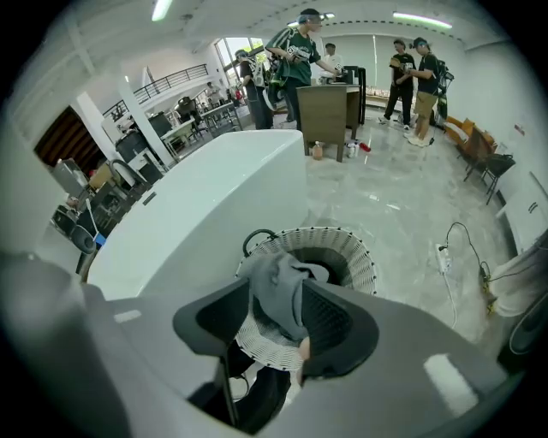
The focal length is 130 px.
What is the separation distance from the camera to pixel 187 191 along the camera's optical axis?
711 millimetres

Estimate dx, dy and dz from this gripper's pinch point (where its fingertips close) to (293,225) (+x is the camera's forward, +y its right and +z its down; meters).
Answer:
(0.688, 0.116, 0.006)

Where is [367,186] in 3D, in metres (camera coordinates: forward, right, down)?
(1.018, 0.840, -0.274)

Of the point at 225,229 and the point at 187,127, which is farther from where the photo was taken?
the point at 187,127

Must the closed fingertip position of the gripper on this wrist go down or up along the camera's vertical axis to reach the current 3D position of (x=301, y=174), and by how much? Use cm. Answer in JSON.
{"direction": "up", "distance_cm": 26.2}

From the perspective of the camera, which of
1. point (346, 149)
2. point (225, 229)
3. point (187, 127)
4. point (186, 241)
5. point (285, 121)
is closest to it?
point (186, 241)

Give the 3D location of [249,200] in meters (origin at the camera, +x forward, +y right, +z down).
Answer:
(0.404, -0.084, -0.049)

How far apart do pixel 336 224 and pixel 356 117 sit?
1.659 m

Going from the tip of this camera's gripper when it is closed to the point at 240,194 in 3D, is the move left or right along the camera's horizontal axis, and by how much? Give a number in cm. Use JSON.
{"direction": "left", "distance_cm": 9.6}

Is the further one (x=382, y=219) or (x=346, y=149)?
(x=346, y=149)

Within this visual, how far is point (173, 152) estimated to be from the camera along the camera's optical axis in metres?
2.151

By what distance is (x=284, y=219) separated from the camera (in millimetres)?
658

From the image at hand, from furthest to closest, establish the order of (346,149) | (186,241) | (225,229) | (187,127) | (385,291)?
(187,127) > (346,149) > (385,291) > (225,229) > (186,241)

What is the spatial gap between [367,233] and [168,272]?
3.434 feet

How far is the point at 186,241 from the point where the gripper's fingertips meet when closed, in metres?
0.271

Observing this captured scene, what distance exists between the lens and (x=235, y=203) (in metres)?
0.363

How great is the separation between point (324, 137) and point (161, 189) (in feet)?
4.849

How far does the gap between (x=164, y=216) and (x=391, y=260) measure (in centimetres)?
147.9

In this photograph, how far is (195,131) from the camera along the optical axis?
269.6 cm

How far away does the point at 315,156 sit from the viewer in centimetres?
138.1

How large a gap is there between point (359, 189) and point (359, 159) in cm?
53.3

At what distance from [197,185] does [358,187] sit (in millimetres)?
1272

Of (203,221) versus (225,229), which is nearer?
(203,221)

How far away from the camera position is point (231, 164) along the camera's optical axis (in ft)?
2.587

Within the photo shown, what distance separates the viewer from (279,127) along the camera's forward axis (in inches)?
100.34

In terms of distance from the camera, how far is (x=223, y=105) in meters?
2.296

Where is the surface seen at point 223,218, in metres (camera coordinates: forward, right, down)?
(0.345, -0.148, 0.007)
